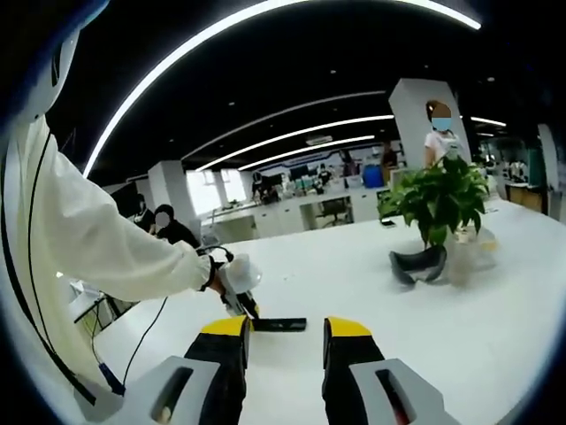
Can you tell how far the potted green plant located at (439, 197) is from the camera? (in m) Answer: 0.35m
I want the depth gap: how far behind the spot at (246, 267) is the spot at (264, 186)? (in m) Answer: 3.46m
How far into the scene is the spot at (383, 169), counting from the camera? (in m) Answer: 2.47m
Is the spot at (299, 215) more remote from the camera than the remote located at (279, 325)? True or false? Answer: true
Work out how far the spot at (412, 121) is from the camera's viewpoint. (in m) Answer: 1.88m
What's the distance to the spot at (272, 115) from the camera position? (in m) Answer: 3.02m
